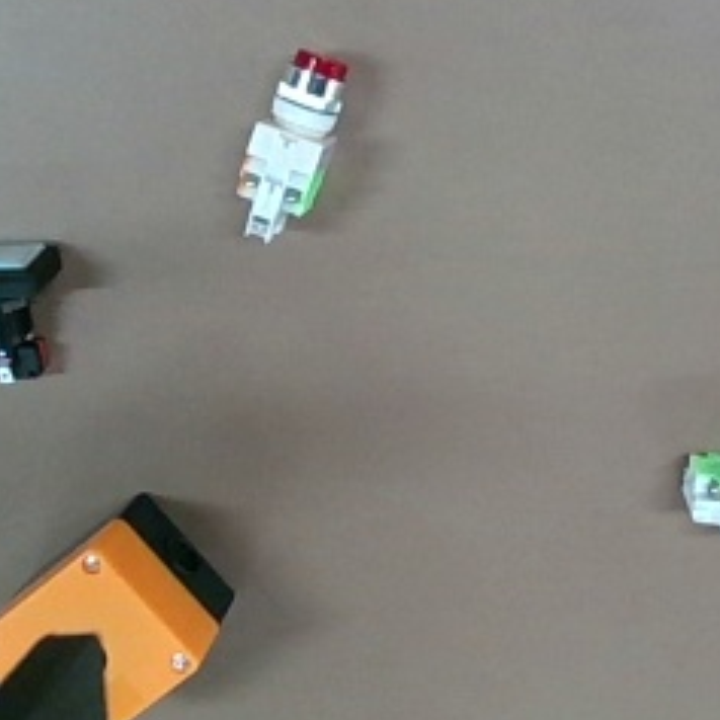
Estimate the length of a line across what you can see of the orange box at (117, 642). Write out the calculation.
Real size ≈ 7.2 cm
Opposite edges: (54, 568), (163, 695)
Size in the image = √((163 - 54)² + (695 - 568)²) = 167 px
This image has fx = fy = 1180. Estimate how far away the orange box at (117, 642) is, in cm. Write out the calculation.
Distance = focal length × real size / size in the image = 1180 × 7.2 / 167 = 50.9 cm
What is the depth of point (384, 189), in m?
0.54
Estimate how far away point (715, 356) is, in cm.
55.3
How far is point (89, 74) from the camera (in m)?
0.53
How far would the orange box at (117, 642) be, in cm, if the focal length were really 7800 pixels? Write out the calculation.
Distance = focal length × real size / size in the image = 7800 × 7.2 / 167 = 336.3 cm
